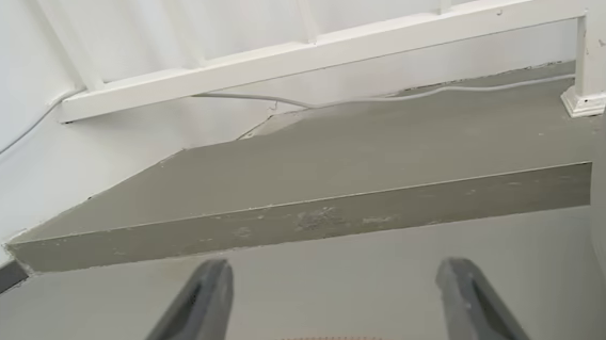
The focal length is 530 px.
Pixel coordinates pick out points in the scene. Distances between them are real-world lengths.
point-to-point distance the spot at <512, 20>–the spot at <361, 285> - 16 inches
real distance the spot at <134, 23> to the spot at <352, 275> - 23 inches
camera depth of the spot at <520, 33> - 37 inches
range to the spot at <361, 285> - 27 inches
measured depth of the spot at <134, 23> - 37 inches
